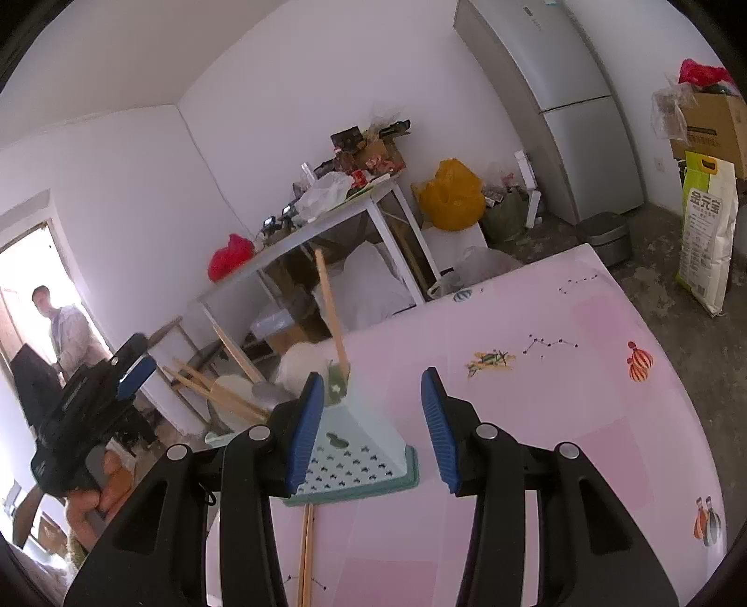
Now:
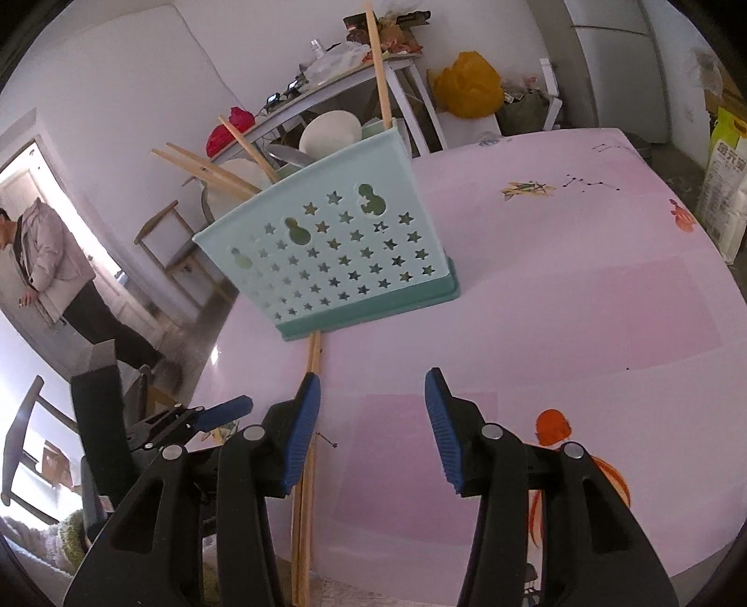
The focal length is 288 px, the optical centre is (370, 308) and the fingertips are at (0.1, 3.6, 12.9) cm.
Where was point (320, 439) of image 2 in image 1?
[314, 583]
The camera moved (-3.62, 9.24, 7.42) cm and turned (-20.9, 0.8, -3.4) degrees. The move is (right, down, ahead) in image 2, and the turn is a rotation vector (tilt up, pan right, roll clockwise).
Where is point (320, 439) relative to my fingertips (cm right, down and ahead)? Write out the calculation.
Same point in image 1: (314, 583)
Lens distortion: too large to triangulate
Depth by eye ~ 20.0 cm
Right of the camera ~ -3.7 cm
Down from the camera ~ 10.0 cm
Offset = (right, down, depth) - fingertips = (-3.7, 10.0, 20.0) - (0.1, 3.6, 12.9) = (-3.8, 6.4, 7.1) cm
Between the fingers? no
